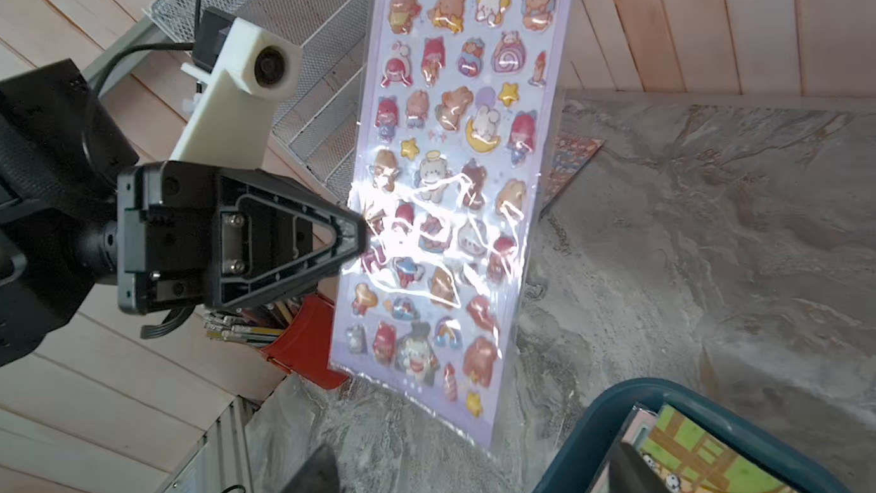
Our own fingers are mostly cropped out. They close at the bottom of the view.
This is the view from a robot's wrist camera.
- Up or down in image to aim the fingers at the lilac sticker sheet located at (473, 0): Up
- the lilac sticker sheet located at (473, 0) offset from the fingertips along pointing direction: 16 centimeters
